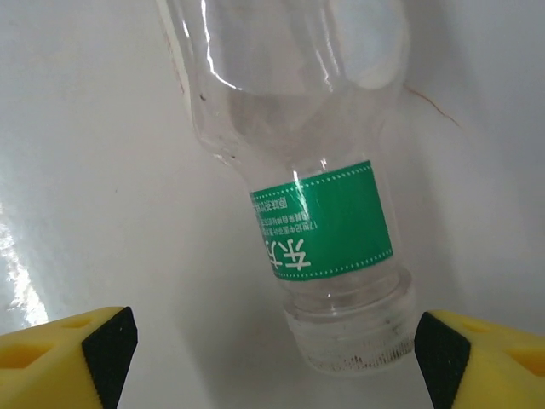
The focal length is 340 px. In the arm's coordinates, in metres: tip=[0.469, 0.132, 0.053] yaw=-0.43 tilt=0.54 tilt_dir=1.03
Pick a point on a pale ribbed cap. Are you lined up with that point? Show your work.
Pale ribbed cap: at (353, 336)
Where the gripper would land: (268, 297)
Error right in the image ≈ 0.020 m
Error up in the image ≈ -0.003 m
Image right, in the arm's axes = (cos(yaw), sin(yaw)) = (cos(-0.43), sin(-0.43)) = (0.909, -0.417)
Image up, in the arm's axes = (-sin(yaw), cos(yaw)) = (0.417, 0.909)
Move = error right × image right + error up × image up = 0.020 × (0.909, -0.417) + (-0.003) × (0.417, 0.909) = (0.017, -0.011) m
New position = tip + move = (0.469, 0.132) + (0.017, -0.011) = (0.486, 0.121) m
Length of the move = √(0.017² + (-0.011)²) = 0.02025 m
Lined up (within 0.02 m)? 0.02025 ≥ 0.02, so no
